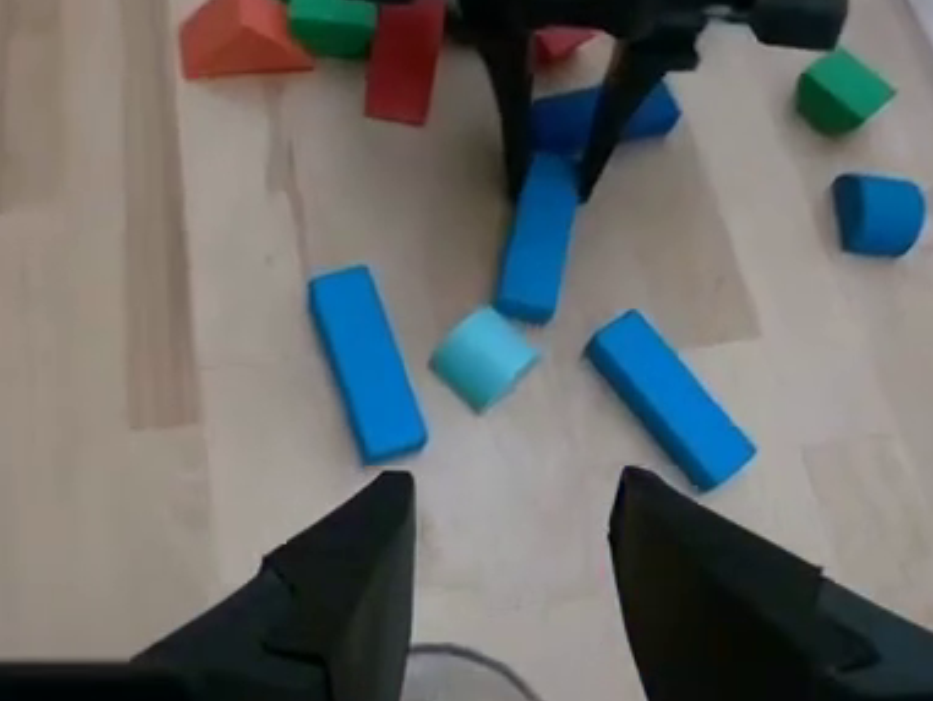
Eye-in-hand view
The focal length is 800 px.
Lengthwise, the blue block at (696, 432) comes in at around 7cm.
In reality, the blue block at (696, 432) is 3cm wide.
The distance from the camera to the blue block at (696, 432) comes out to 31cm.
